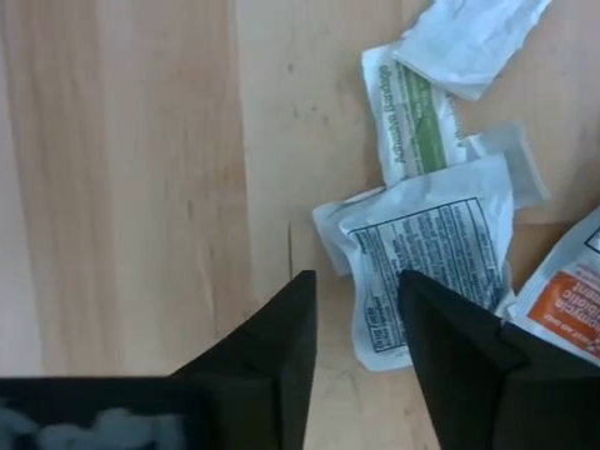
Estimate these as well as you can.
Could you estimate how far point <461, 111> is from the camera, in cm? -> 9.3 cm
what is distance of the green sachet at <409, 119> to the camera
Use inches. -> 3.8 in
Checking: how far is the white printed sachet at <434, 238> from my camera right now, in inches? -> 3.7 in
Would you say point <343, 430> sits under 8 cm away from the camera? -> no
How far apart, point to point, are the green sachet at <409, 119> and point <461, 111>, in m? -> 0.012 m
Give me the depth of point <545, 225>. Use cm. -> 9.2 cm
